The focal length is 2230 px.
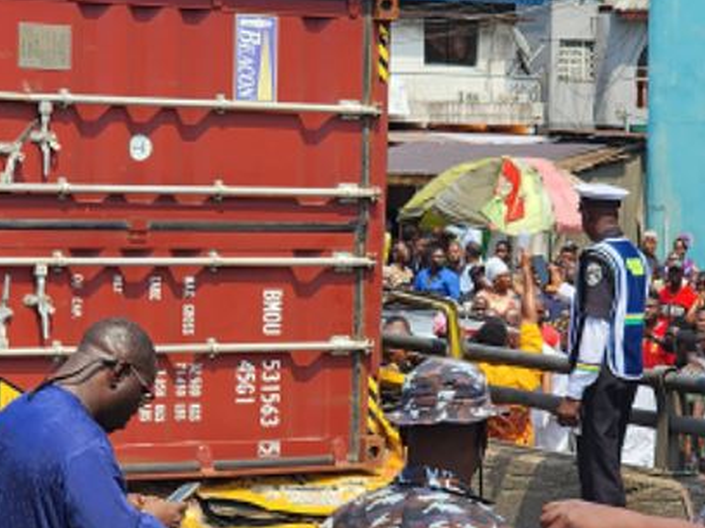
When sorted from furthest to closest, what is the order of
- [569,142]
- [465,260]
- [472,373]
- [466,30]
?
[466,30]
[569,142]
[465,260]
[472,373]

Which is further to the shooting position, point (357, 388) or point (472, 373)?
point (357, 388)

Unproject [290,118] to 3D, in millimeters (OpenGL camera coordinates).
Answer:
(-296, 690, -10557)

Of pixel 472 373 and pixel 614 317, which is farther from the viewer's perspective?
pixel 614 317

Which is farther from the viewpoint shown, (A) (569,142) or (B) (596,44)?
(B) (596,44)

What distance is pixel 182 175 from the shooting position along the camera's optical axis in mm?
10352

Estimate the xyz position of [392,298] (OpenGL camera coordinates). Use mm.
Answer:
(228, -198, -12745)

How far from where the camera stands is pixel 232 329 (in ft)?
34.5

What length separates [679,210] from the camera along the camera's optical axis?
32.9 meters

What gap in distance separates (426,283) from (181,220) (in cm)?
1220

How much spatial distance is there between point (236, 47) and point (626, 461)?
375 cm

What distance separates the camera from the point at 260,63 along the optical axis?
10.4 meters

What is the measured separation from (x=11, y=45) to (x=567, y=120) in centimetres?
3974

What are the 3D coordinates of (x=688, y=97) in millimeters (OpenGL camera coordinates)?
(4910, 2430, -32588)

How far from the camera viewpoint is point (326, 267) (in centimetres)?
1070

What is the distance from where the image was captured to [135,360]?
5.92 metres

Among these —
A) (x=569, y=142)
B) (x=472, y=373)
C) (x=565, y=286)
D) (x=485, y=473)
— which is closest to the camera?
(x=472, y=373)

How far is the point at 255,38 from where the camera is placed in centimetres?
1044

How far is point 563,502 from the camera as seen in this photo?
4.55 metres

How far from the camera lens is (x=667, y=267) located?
70.8ft

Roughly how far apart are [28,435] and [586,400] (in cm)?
510

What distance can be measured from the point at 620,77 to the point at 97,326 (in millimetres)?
43442

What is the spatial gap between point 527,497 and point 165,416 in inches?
87.1
